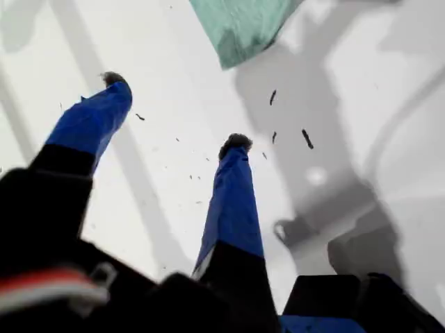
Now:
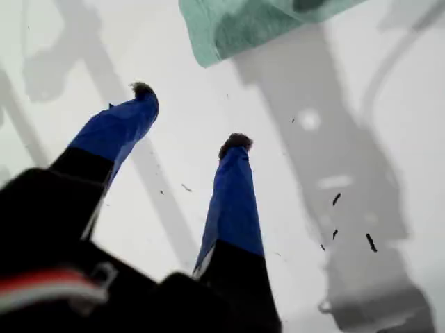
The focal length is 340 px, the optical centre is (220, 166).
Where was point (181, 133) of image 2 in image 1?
[130, 35]
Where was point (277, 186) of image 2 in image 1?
[222, 76]
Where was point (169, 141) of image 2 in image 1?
[120, 47]
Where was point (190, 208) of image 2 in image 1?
[144, 124]
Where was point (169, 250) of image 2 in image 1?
[126, 181]
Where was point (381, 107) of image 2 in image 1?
out of view
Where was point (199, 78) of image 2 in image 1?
out of view
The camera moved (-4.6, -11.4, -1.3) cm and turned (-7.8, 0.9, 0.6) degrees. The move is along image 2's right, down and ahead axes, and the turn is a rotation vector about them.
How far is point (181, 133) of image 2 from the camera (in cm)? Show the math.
Same point in image 1: (130, 35)
Lens distortion: small
Corrected for the turn = (130, 35) rotated by (7.8, -0.9, -0.6) degrees = (116, -21)
Shift in y = -21 - 133 = -154 px
Pixels from centre = -21 - 166 = -187 px
Depth = (focal length × move down - pixels from centre × move ahead) / shift = (340 × (-11.4) - (-187) × (-1.3)) / (-154) = (-3876 - 243.1) / (-154) = -4119.1 / (-154) = 26.7 cm
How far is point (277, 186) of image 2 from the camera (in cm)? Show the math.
Same point in image 1: (222, 76)
Lens distortion: small
Corrected for the turn = (222, 76) rotated by (7.8, -0.9, -0.6) degrees = (215, 24)
Shift in y = 24 - 186 = -162 px
Pixels from centre = 24 - 166 = -142 px
Depth = (focal length × move down - pixels from centre × move ahead) / shift = (340 × (-11.4) - (-142) × (-1.3)) / (-162) = (-3876 - 184.6) / (-162) = -4060.6 / (-162) = 25.1 cm
